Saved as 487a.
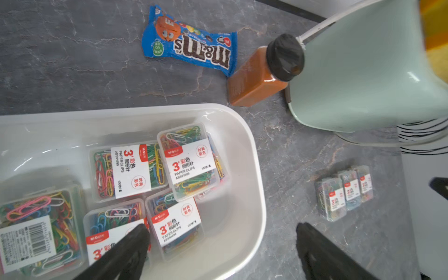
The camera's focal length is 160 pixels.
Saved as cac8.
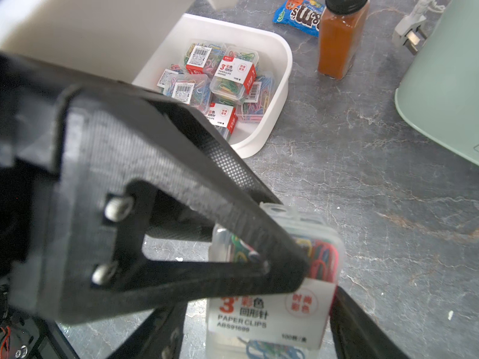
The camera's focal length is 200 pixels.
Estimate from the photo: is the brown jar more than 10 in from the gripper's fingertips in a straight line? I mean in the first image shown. no
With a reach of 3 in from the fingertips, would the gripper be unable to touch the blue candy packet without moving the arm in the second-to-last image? yes
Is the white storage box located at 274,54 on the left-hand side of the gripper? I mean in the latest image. no
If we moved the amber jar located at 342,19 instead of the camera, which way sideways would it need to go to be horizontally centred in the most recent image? left
